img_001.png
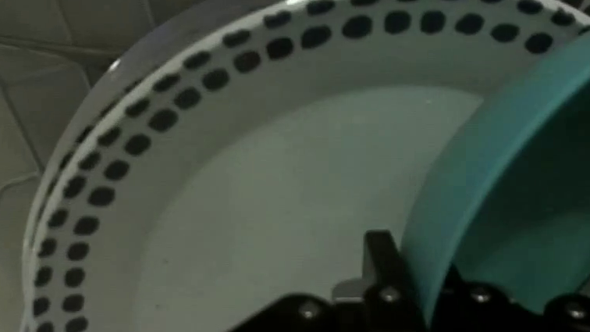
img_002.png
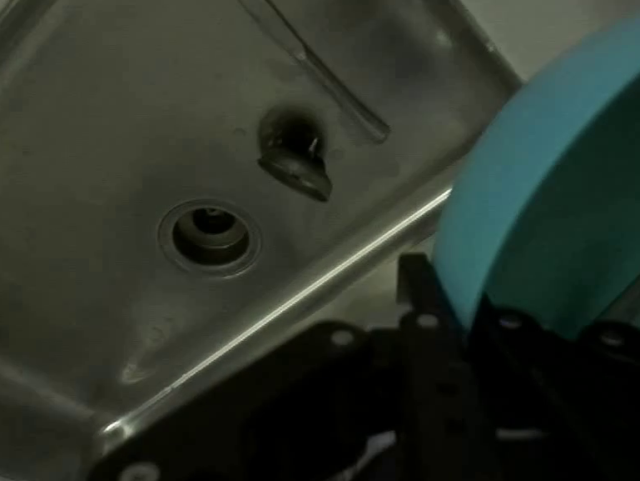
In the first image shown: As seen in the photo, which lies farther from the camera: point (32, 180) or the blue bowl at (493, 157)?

point (32, 180)

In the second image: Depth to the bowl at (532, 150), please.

about 5.2 in

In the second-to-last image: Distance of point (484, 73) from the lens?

about 7.7 in

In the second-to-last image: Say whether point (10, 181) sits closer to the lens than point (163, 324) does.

no

